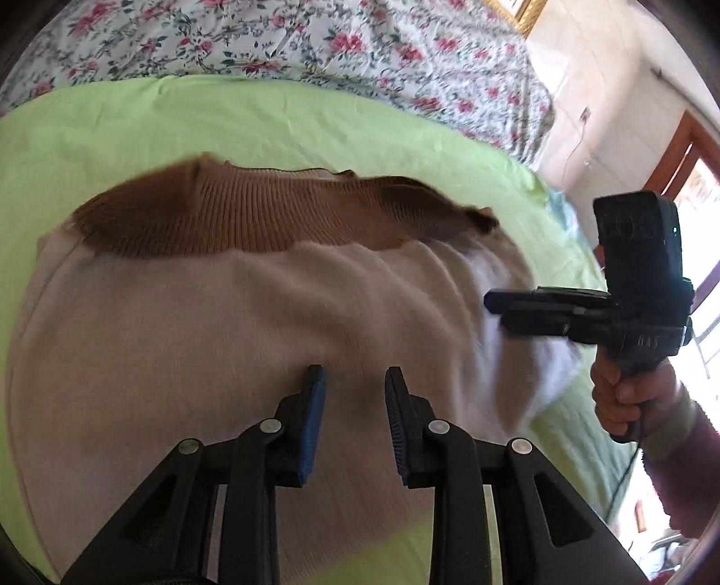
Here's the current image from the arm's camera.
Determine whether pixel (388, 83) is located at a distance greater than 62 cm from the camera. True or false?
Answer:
False.
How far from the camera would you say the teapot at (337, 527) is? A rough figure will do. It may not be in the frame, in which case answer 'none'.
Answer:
none
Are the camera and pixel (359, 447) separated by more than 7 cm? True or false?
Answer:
True.
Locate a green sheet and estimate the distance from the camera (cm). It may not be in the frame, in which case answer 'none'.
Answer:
(269, 121), 27 cm
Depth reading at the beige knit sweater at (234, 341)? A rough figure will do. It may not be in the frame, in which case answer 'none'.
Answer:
12 cm.
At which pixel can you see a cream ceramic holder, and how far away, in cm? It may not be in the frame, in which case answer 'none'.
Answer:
none
